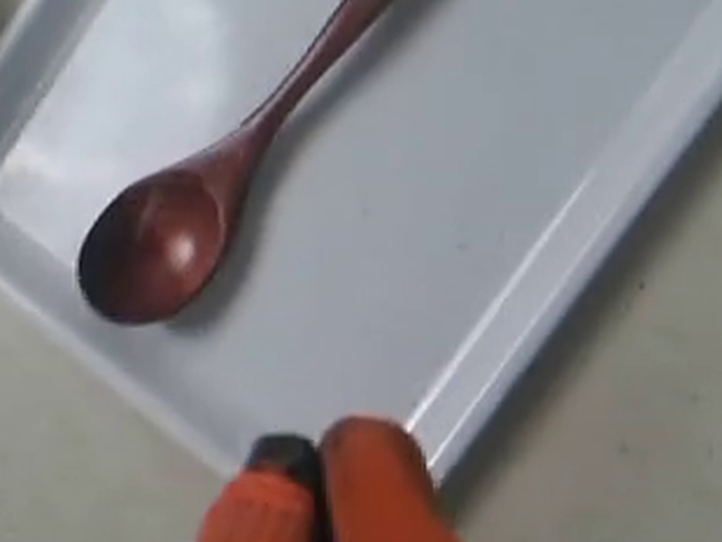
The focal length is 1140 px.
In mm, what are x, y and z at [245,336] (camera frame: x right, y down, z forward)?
(-35, 20, 346)

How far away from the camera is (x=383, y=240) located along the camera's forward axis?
33.5 cm

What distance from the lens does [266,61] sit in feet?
1.13

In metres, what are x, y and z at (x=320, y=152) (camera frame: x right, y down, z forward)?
(-0.012, -0.035, 0.340)

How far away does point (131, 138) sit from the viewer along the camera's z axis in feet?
1.17

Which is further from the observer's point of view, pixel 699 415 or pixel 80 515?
pixel 80 515

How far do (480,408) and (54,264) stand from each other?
143 millimetres

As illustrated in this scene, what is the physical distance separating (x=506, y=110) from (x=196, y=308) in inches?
4.36

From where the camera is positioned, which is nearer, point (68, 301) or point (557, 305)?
point (557, 305)

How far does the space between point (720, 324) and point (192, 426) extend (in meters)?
0.15

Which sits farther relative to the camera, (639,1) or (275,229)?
(275,229)

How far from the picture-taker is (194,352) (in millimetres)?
351

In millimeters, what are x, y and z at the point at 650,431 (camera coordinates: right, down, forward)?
(78, 43, 316)

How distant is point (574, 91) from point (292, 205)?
88mm

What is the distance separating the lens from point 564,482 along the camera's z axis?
0.32 m

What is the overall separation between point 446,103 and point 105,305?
0.12 meters

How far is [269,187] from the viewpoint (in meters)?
0.34

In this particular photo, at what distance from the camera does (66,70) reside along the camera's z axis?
1.190 feet

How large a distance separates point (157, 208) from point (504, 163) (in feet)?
0.34

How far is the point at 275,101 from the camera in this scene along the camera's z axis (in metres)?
0.33

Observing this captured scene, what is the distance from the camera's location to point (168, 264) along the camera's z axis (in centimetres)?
34.2
